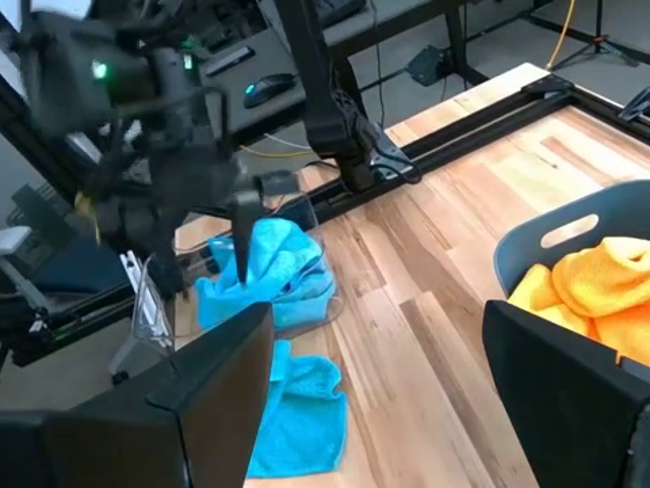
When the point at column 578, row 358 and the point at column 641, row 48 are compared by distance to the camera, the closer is the point at column 578, row 358.
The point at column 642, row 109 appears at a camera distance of 24 in.
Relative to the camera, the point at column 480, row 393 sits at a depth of 17 in.
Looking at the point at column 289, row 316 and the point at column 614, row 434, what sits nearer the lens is the point at column 614, row 434.
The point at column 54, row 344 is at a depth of 30 in.
